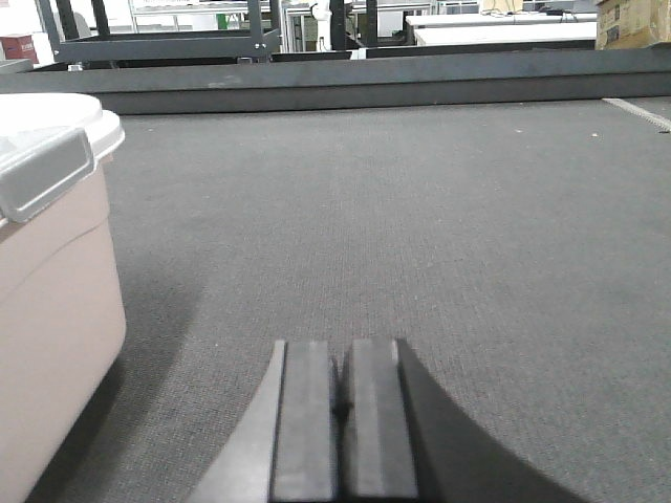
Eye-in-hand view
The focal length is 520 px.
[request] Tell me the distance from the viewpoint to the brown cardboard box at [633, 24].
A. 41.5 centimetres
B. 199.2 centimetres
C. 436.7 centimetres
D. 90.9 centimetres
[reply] D
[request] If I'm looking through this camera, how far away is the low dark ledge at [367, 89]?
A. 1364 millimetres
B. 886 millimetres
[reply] B
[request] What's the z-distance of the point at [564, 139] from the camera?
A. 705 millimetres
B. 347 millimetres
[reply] A
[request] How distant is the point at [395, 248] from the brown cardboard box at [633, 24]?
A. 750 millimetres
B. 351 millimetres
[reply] A
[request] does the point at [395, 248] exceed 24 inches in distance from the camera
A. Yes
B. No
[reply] B
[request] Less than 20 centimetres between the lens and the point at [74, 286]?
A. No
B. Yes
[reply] A
